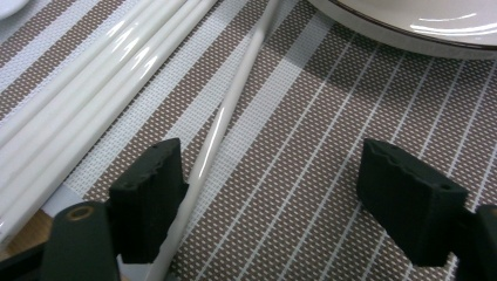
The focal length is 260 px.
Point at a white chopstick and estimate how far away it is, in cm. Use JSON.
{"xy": [81, 137], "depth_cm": 10.8}
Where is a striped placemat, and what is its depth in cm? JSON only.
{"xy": [340, 90], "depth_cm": 11.7}
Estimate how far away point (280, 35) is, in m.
0.13
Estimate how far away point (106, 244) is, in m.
0.05
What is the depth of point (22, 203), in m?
0.10
